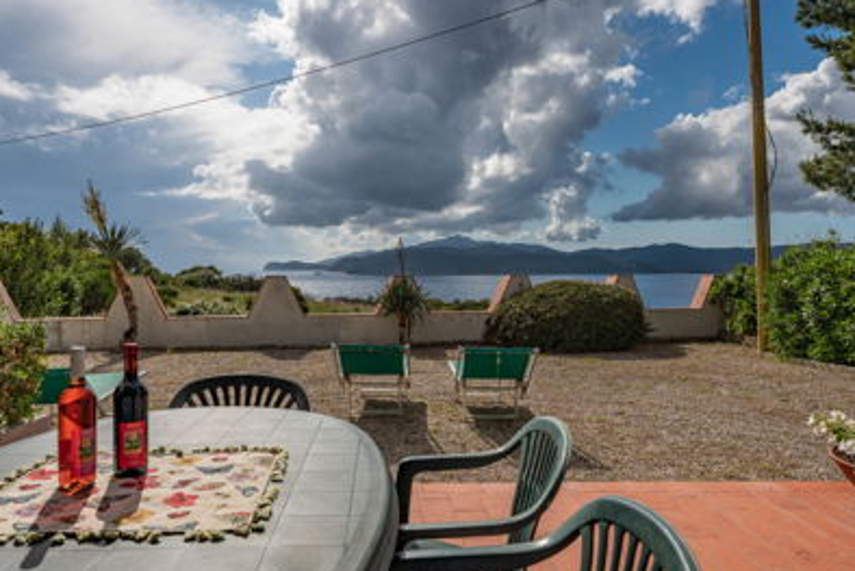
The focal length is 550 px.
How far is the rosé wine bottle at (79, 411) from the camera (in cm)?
142.9
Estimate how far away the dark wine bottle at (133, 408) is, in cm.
153.1
